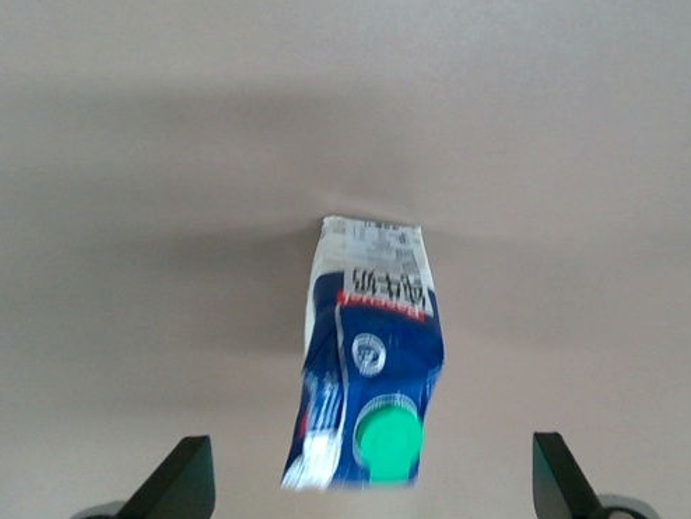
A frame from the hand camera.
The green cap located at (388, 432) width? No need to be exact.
roughly 0.03m
